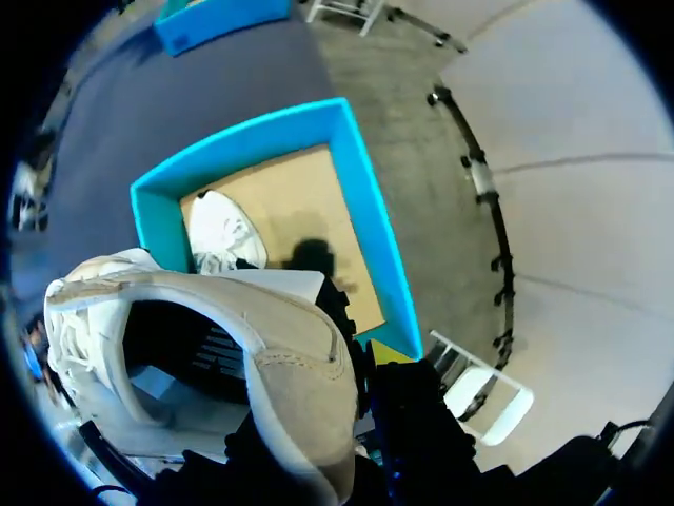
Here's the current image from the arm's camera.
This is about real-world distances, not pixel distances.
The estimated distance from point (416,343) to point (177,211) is forty-four centimetres.
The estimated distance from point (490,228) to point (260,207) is one hundred sixty-five centimetres.
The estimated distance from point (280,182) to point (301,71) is twenty-five centimetres.
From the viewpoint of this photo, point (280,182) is thirty-four centimetres away.
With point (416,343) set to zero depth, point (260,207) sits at five centimetres.
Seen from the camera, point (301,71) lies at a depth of thirty-two centimetres.
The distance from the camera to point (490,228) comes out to one hundred forty-five centimetres.
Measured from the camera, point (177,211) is twenty-nine centimetres away.
